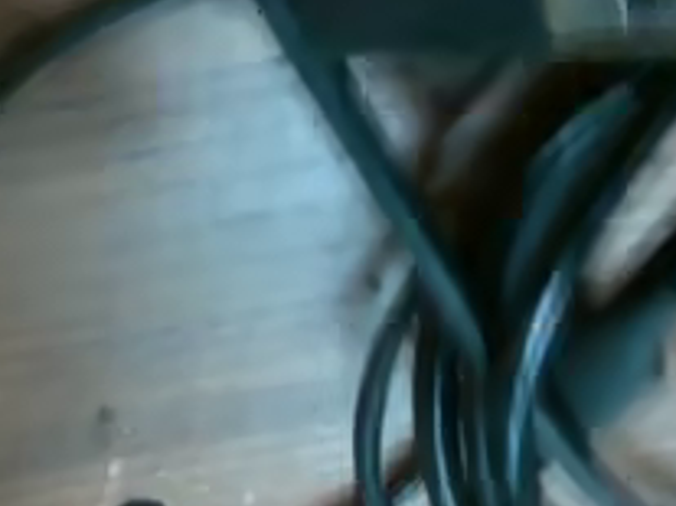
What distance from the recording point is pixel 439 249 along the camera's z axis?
0.111 meters

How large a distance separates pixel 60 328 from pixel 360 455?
46 millimetres

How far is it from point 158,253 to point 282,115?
0.074 ft

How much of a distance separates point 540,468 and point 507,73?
2.72 inches

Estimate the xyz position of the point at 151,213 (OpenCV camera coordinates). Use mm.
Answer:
(-19, -4, 111)

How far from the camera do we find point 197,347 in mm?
127

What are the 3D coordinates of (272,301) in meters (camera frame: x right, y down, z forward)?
(-0.007, 0.005, 0.122)

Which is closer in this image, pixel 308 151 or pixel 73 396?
pixel 308 151

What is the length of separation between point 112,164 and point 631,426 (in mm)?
82

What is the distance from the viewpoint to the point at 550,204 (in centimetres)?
10.8

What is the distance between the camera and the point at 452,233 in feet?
0.374

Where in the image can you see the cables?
(501, 393)

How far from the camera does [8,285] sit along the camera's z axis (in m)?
0.117

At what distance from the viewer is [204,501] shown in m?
0.151

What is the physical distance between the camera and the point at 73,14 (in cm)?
9.3

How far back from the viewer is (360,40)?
7.1cm
